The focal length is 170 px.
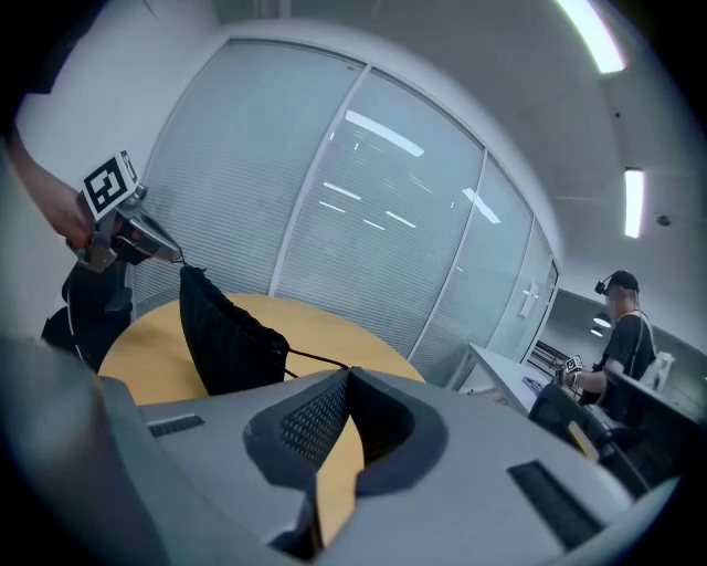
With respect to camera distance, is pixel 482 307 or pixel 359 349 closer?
pixel 359 349

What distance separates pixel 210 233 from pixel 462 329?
2.005 metres

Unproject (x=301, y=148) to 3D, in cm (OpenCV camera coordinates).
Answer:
(-27.2, -73.4, 71.8)

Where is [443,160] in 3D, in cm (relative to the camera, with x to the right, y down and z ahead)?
(62.6, -86.4, 90.0)

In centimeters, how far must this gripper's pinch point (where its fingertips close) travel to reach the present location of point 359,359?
53.9

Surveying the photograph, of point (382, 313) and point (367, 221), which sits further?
point (382, 313)

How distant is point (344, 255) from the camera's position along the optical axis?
3.043ft

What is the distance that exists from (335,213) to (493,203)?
1356 mm

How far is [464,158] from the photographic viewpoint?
92.7 centimetres

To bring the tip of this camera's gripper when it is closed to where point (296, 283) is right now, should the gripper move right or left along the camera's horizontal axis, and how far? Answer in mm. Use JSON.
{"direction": "left", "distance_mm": 304}

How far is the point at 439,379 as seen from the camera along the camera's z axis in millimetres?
1459

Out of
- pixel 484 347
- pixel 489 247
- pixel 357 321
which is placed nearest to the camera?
pixel 357 321

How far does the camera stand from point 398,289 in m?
1.066

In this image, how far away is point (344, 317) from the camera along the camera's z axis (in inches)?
40.44

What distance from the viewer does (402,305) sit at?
1.107 metres

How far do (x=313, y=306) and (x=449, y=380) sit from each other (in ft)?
5.267

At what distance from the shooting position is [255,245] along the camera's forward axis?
80.2 centimetres

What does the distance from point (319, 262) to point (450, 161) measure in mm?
1142

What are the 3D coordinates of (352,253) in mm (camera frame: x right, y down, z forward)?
(4, -187, 935)

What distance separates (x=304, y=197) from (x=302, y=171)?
0.468 ft

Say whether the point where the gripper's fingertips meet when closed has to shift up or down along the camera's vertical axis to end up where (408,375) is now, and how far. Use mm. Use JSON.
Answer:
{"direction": "down", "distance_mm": 297}

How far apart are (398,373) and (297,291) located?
0.661 metres

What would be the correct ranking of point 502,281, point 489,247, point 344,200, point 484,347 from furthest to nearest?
point 484,347 → point 502,281 → point 489,247 → point 344,200

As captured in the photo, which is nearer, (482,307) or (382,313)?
(382,313)

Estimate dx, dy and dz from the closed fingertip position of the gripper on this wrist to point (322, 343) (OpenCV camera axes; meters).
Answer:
(-0.109, 0.164, 0.510)

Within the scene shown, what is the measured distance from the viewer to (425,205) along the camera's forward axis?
0.957 meters

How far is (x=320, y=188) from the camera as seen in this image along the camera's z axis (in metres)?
0.801
